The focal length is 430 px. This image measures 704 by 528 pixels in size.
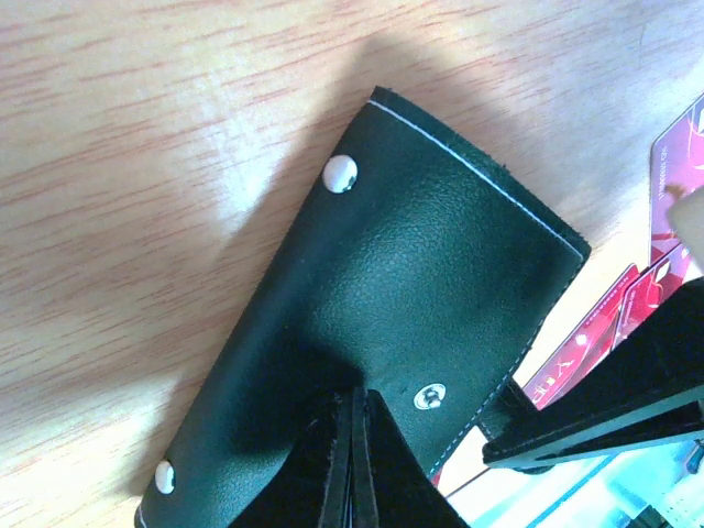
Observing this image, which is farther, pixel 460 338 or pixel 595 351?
pixel 595 351

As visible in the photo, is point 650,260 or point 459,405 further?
point 650,260

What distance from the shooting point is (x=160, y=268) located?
7.4cm

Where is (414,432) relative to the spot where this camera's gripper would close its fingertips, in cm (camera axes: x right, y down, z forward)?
(1.6, 1.1, 1.5)

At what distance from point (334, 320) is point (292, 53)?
0.048 m

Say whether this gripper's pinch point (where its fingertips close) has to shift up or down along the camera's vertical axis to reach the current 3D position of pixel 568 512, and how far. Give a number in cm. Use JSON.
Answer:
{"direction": "down", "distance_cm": 20.5}

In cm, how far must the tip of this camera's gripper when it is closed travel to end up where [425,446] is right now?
3.2

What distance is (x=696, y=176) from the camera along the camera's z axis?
172 mm

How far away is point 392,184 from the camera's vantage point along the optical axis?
0.078 m

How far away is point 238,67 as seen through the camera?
65 mm

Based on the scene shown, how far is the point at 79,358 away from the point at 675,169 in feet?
0.643

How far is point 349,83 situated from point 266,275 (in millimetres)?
39

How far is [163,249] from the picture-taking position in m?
0.073

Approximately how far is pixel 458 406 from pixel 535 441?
1.09 inches

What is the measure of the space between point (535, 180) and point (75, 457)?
0.414 ft

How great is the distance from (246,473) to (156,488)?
0.021 m

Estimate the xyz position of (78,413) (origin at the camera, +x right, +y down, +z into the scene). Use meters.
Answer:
(-0.051, 0.029, 0.080)

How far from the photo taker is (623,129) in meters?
0.127

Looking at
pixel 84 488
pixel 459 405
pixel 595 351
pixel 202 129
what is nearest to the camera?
pixel 202 129

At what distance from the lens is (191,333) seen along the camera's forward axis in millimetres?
84

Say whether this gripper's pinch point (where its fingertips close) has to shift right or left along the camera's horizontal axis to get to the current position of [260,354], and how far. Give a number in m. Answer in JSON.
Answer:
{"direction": "left", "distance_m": 0.018}

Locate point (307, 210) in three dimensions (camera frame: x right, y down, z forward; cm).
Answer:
(-0.8, -0.9, 8.0)

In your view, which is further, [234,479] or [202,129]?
[234,479]

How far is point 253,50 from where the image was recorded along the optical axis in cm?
6.5

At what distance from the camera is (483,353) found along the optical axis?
0.107 m

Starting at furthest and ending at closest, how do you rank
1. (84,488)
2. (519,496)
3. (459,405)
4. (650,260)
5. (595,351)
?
(519,496) → (595,351) → (650,260) → (459,405) → (84,488)

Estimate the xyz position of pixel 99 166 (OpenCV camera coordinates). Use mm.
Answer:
(-36, -14, 62)
